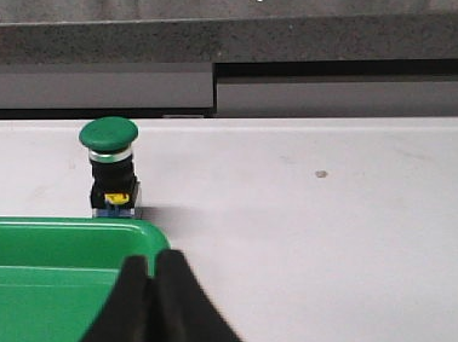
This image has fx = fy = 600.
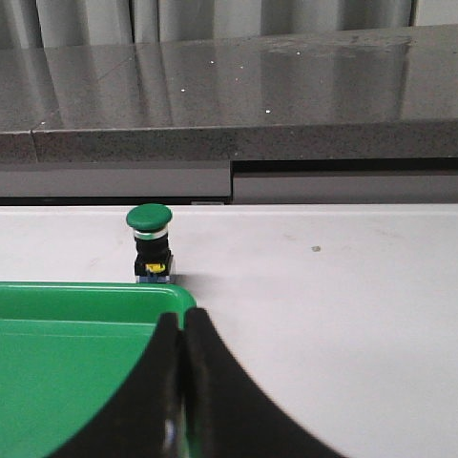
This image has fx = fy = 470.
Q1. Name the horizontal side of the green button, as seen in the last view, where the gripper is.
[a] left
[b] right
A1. b

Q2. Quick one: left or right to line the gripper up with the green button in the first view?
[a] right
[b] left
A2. b

